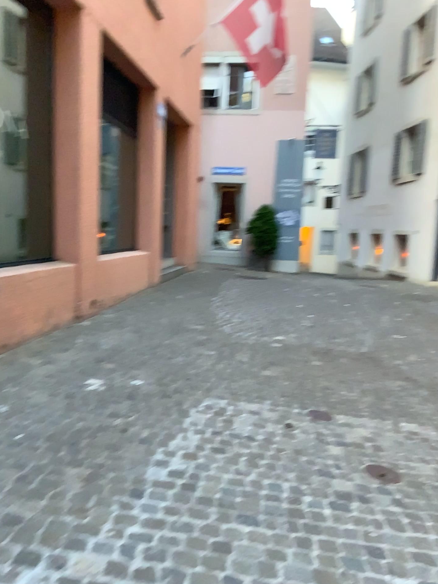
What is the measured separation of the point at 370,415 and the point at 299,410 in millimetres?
555

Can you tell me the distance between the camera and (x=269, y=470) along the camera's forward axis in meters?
2.68

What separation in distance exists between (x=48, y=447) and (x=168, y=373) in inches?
60.7

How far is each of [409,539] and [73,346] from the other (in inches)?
128

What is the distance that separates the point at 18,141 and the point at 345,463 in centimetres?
398

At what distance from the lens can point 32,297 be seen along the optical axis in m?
4.61

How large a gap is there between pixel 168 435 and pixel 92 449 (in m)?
0.47

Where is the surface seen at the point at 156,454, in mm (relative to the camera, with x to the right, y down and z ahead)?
(-344, 894, 2700)

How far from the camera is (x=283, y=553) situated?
201 centimetres

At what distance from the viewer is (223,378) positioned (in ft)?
13.6

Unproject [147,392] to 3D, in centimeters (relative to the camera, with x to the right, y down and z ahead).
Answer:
(-53, 74, 361)

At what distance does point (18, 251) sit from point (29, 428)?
2454 mm

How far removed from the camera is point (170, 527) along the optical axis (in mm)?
2078

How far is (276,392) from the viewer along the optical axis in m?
3.94

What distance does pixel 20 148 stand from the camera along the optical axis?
4653 mm

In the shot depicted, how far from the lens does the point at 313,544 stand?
82.4 inches

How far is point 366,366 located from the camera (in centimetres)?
490

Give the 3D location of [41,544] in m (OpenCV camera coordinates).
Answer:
(-0.68, 0.96, 1.88)

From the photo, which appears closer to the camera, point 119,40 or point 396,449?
point 119,40
